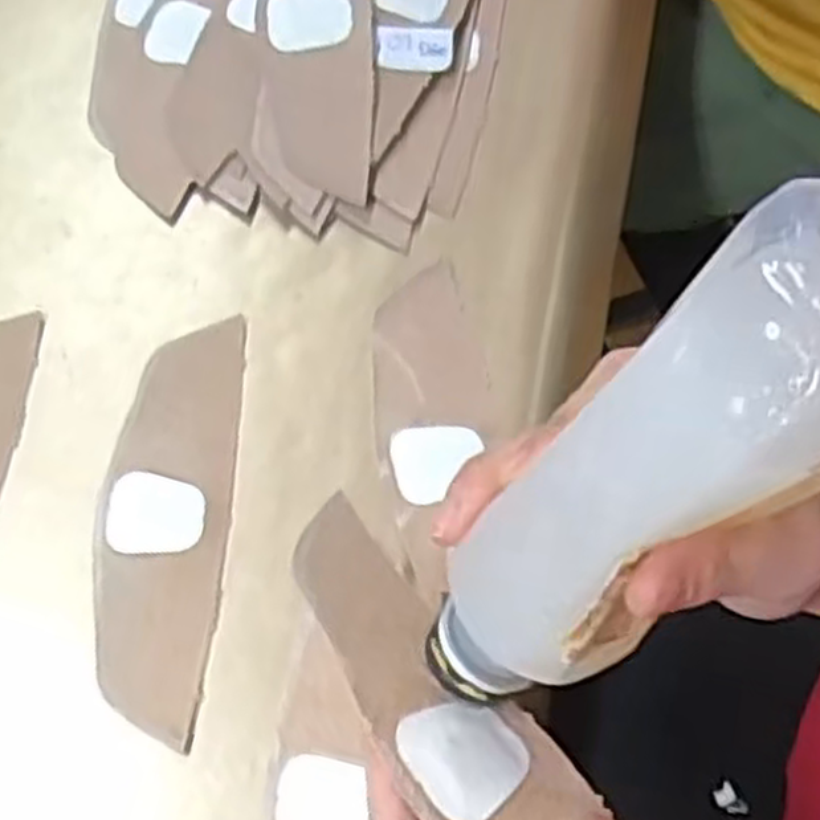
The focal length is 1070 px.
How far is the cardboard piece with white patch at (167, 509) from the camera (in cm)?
43.7
